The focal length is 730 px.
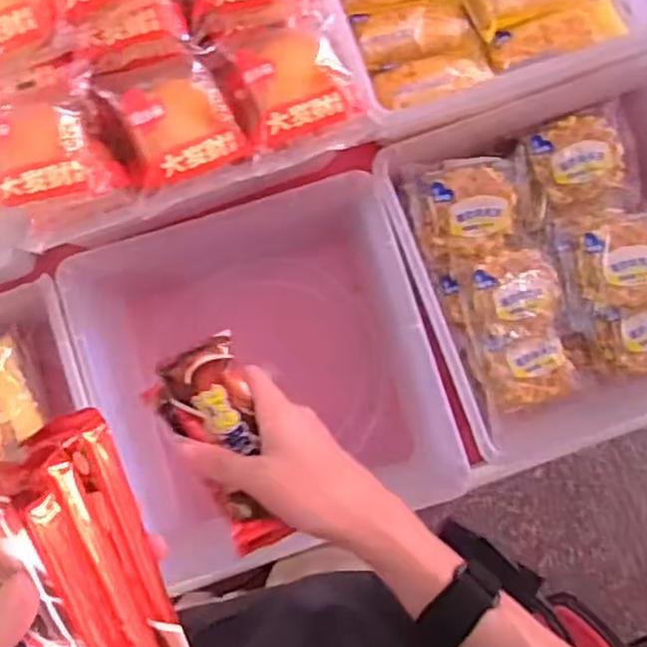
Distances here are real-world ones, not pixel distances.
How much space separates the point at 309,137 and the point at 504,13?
0.845 ft

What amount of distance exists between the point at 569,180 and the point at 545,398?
21.0cm

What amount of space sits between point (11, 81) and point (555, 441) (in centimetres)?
58.2

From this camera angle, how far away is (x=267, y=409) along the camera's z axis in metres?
0.487

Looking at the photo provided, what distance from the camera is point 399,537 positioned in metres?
0.446

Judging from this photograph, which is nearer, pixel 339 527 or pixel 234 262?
pixel 339 527

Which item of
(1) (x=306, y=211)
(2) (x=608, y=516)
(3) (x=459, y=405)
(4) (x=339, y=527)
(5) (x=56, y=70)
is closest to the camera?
(4) (x=339, y=527)

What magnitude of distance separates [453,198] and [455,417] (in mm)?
201

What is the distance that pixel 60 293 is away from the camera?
64.4 centimetres

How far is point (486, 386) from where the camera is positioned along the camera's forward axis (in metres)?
0.729

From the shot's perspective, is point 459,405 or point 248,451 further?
point 459,405

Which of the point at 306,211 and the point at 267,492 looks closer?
the point at 267,492

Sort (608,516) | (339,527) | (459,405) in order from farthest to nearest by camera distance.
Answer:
(608,516)
(459,405)
(339,527)

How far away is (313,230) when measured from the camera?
73.5cm

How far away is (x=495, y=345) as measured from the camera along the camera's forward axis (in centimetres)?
72.1

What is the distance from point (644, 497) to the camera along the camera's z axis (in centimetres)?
155.1

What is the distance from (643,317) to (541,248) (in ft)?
0.378

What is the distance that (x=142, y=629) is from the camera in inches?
14.10

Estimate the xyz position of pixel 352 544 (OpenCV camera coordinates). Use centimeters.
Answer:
(1.6, 13.4, 45.4)

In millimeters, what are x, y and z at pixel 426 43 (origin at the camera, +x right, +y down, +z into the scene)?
(94, -261, 679)

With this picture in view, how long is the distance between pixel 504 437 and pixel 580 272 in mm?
175

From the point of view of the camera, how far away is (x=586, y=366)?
29.38 inches

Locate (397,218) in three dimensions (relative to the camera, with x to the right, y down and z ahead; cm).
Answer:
(6.5, -9.5, 65.8)
